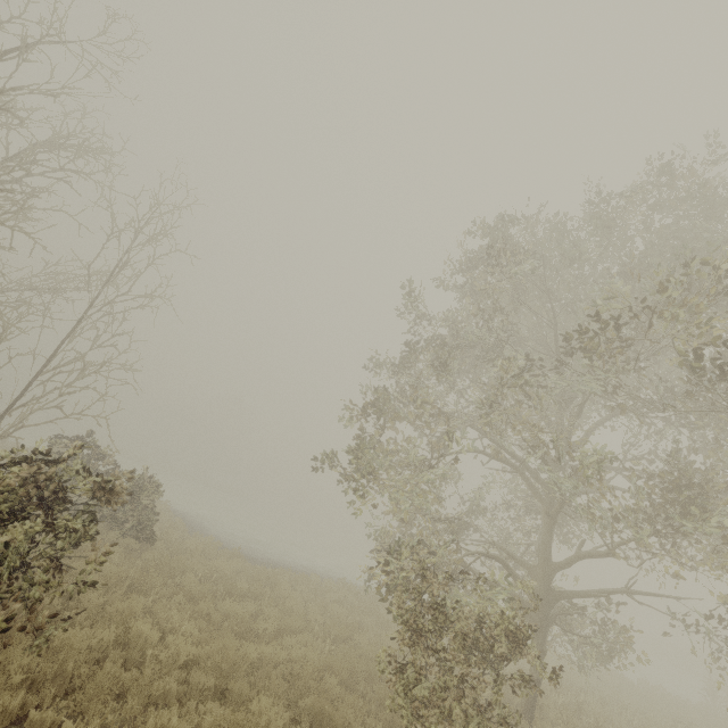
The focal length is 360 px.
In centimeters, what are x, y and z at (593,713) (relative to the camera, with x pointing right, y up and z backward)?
(609, -929, -967)

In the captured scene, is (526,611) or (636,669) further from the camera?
(636,669)

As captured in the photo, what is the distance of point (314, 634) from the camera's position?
9.59m

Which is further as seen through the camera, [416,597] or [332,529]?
[332,529]

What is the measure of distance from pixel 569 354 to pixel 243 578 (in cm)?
1204

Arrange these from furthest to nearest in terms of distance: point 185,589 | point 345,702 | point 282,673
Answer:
point 185,589 → point 282,673 → point 345,702

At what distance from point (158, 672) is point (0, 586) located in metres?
2.52

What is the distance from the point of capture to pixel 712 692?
19.8 meters

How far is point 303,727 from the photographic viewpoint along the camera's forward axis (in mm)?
5902

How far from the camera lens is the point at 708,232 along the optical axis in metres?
9.03

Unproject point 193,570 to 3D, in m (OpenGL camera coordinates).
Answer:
(-5.07, -6.16, -10.86)

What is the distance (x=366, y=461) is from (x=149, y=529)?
7.68m

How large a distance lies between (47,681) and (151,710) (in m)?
1.43

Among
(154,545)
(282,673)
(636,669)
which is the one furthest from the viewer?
(636,669)

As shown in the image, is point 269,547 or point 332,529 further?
point 332,529

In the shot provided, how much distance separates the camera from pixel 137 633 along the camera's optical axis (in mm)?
6109

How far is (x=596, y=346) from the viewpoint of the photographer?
6562 mm

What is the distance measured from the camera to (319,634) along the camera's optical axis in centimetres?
964

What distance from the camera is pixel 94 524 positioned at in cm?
637

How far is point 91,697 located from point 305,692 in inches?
131
